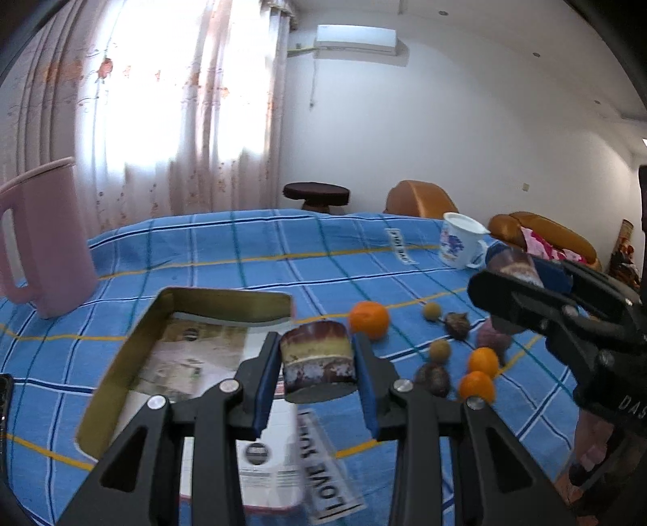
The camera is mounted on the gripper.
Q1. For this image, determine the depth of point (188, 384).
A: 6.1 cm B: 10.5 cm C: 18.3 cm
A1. C: 18.3 cm

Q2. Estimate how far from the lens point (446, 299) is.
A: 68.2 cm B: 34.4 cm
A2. B: 34.4 cm

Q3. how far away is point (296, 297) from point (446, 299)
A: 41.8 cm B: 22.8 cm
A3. B: 22.8 cm

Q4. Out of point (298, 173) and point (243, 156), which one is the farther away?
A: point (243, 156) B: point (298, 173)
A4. B: point (298, 173)

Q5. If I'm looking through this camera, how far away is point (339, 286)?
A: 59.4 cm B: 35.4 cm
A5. B: 35.4 cm

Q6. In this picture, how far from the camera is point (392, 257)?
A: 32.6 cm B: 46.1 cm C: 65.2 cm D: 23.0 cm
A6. B: 46.1 cm

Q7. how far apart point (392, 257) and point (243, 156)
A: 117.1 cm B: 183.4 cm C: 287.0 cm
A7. B: 183.4 cm

